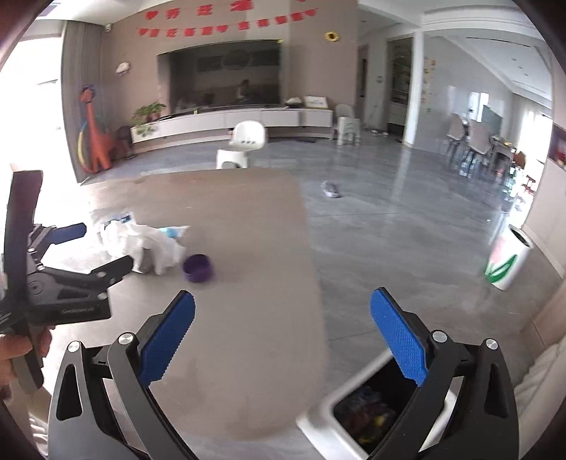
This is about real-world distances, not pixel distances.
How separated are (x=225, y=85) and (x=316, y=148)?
144.9 cm

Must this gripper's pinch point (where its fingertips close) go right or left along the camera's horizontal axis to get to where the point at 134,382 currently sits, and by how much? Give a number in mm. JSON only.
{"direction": "left", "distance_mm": 46}

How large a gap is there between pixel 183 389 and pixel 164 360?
0.533 feet

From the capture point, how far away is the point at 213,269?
0.321m

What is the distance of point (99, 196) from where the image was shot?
0.545 m

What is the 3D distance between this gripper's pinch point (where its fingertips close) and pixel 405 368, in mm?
83

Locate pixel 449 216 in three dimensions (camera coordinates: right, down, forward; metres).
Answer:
(1.300, -0.136, 1.318)

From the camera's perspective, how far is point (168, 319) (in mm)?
79

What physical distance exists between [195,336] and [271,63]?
300.1 centimetres

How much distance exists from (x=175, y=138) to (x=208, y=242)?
2.936 meters

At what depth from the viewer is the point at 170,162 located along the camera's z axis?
86.77 inches

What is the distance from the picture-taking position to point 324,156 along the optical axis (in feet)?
7.328

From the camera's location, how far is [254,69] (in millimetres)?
2194

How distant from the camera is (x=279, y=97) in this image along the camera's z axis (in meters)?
2.449

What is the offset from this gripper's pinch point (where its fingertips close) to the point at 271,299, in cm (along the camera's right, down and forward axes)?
(-1.6, 5.1, 15.0)

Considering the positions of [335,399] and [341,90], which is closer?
[335,399]

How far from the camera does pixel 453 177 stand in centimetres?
215.5

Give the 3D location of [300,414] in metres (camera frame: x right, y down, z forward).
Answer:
(0.018, 0.178, 0.159)

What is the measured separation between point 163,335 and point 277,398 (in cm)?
16.6

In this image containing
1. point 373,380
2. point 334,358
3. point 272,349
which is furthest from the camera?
point 334,358

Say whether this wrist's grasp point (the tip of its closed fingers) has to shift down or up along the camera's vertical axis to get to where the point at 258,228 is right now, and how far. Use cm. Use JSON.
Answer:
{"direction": "up", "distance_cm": 4.5}

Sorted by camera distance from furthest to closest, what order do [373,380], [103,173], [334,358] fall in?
[103,173] > [334,358] > [373,380]

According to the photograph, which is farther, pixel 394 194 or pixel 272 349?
pixel 394 194

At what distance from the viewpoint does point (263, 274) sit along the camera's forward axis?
0.316 m

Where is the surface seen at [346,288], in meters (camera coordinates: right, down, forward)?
(0.255, 0.216, 0.813)

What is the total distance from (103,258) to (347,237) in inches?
40.11

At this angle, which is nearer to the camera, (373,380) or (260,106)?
(373,380)
